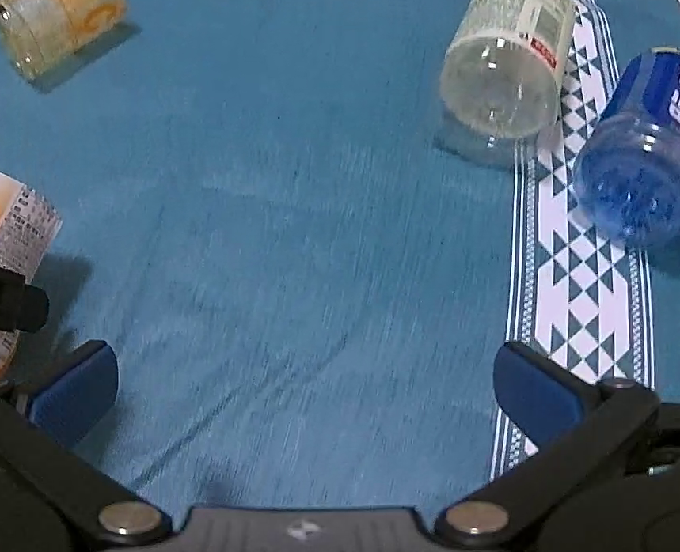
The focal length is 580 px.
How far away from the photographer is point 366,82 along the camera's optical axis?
12.85 inches

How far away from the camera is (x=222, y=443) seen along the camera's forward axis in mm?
227

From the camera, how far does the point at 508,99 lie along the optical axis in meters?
0.269

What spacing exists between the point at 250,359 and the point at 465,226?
117mm

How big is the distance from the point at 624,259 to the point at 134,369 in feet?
0.762

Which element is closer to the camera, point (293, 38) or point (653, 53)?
point (653, 53)

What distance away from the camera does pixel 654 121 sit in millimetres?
228

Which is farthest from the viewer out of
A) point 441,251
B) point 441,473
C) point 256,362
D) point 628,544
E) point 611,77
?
point 611,77

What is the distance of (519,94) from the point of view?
0.871ft

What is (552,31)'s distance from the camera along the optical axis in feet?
0.874

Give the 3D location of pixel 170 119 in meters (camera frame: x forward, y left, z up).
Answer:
(0.316, 0.096, 0.087)

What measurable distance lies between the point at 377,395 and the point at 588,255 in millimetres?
122

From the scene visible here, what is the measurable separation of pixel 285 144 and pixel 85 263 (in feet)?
0.395

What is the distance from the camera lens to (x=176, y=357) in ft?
0.807

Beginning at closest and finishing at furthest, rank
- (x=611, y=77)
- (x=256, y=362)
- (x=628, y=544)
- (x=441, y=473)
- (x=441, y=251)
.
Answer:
1. (x=628, y=544)
2. (x=441, y=473)
3. (x=256, y=362)
4. (x=441, y=251)
5. (x=611, y=77)

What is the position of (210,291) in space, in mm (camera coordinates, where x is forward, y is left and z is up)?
(262, 58, -7)

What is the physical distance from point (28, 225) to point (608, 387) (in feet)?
0.724

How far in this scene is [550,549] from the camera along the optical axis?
0.175ft

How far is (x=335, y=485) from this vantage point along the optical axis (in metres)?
0.219

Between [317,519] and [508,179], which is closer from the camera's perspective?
[317,519]

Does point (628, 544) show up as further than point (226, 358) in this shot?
No

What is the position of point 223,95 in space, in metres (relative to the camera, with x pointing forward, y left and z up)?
(0.324, 0.067, 0.104)

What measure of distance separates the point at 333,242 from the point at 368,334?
0.049 metres
